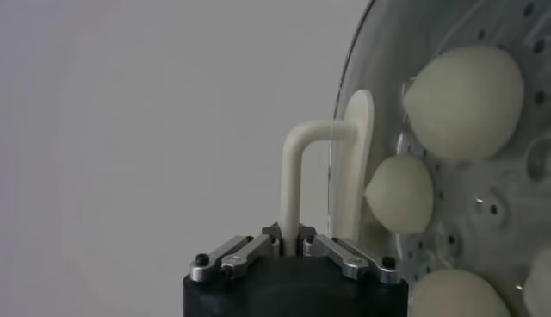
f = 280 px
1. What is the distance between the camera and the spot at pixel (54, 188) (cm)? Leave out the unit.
48.7
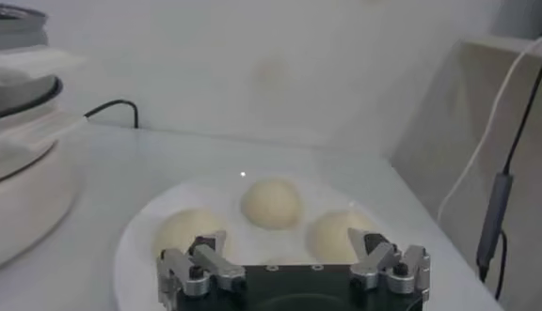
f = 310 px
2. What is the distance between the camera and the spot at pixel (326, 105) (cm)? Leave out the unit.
63.8
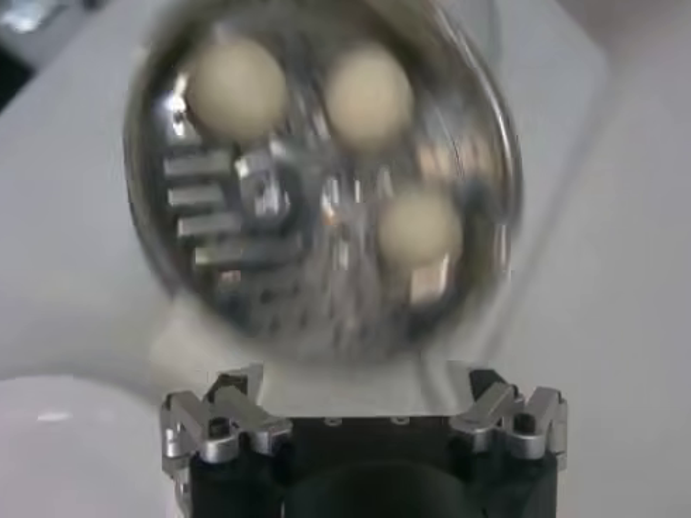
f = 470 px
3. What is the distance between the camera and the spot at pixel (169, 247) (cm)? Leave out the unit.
33.7
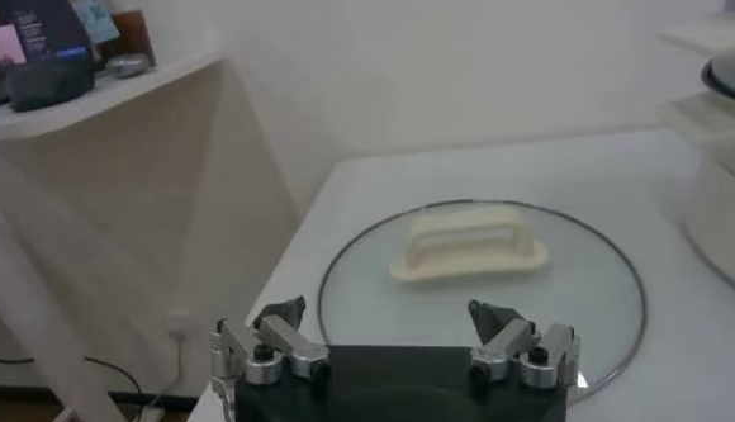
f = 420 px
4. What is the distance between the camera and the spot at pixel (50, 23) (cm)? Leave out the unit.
64.4
